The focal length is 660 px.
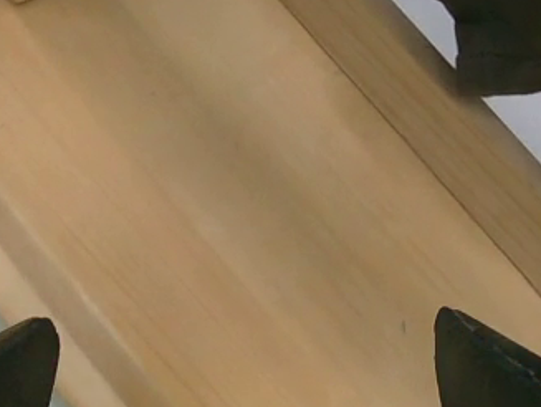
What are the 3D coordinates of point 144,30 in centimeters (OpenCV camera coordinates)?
(-6.5, -8.9, 34.2)

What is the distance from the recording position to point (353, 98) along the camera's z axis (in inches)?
14.25

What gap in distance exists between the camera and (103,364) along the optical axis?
0.27 m

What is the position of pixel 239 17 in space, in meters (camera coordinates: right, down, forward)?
(-0.017, -0.101, 0.362)

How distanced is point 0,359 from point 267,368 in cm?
18.6

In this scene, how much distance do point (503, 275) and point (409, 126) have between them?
0.09 meters

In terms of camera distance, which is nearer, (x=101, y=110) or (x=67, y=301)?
(x=67, y=301)

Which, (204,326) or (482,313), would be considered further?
(482,313)

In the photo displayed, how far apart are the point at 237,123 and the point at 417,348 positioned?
143 millimetres

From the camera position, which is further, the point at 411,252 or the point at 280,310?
the point at 411,252

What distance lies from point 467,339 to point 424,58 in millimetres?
227

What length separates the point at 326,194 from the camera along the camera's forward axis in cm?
33.4

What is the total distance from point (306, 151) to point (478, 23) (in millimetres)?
104

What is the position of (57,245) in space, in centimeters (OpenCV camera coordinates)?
(-9.4, 1.9, 28.7)

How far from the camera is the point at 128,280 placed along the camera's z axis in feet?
0.95

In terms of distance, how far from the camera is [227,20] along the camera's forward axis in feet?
1.18

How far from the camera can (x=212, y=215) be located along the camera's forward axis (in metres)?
0.31

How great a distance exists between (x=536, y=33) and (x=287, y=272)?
0.15 meters

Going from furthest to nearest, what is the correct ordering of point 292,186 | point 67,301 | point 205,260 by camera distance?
point 292,186 > point 205,260 > point 67,301

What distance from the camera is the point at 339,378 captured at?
11.74 inches

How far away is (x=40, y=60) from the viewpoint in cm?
32.0

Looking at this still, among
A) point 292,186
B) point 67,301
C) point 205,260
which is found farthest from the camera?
point 292,186

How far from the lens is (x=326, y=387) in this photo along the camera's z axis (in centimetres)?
29.5
